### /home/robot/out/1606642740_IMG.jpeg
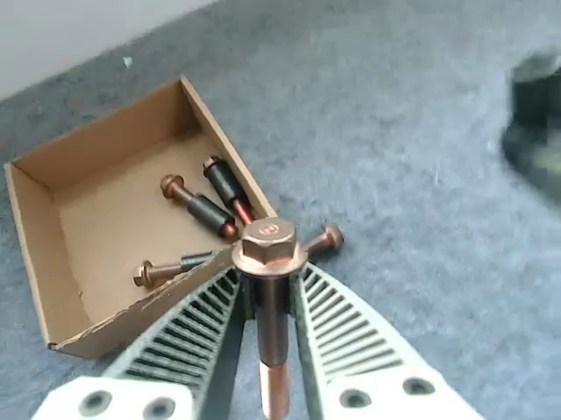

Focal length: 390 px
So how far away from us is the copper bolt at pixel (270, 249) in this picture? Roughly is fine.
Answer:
11cm
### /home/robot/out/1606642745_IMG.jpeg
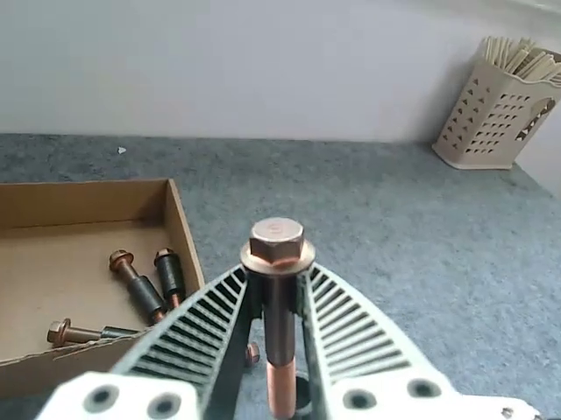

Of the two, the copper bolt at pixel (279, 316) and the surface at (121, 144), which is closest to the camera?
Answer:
the copper bolt at pixel (279, 316)
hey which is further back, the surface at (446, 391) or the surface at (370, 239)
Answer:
the surface at (370, 239)
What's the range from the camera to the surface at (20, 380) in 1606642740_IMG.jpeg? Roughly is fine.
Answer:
27cm
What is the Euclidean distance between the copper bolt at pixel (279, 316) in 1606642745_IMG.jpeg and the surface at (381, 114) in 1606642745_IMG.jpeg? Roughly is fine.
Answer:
53cm
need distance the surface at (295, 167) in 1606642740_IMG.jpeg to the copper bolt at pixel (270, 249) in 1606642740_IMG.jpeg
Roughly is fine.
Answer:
21cm
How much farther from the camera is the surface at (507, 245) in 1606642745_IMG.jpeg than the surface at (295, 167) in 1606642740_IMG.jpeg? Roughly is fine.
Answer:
19cm
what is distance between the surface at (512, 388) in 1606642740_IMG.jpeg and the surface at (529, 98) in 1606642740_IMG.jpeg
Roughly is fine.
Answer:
17cm
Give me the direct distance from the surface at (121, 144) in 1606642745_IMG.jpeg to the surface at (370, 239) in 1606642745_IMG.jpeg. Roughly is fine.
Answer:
31cm
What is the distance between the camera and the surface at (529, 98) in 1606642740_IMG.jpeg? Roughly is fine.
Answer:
14cm
